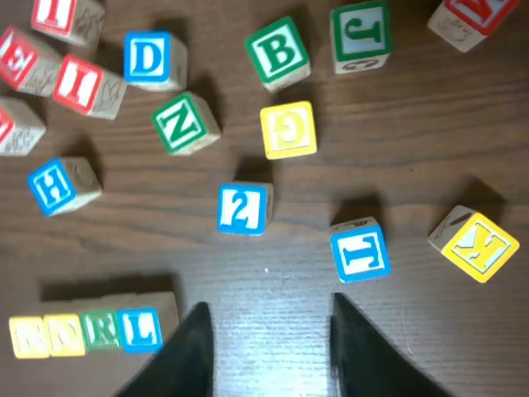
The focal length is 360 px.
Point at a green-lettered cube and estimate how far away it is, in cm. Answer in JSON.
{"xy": [276, 47], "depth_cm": 20.5}
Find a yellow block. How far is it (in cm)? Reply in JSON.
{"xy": [28, 331], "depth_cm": 25.6}
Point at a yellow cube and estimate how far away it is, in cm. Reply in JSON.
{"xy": [288, 119], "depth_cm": 20.8}
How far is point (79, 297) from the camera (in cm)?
28.1
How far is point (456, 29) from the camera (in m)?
0.197
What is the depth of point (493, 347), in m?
0.230
